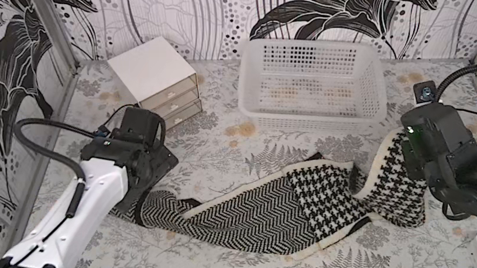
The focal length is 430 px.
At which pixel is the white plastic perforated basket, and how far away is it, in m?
(287, 85), 1.172 m
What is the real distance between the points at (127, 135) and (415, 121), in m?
0.423
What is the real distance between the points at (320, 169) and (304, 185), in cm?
5.9
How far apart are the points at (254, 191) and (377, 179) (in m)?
0.308
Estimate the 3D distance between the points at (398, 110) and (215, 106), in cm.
48.3
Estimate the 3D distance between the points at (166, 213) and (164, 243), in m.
0.075
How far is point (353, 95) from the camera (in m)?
1.154
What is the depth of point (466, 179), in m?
0.494
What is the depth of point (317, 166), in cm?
98.7
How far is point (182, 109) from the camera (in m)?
1.068
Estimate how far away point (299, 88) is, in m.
1.164
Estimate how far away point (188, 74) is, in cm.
101.6
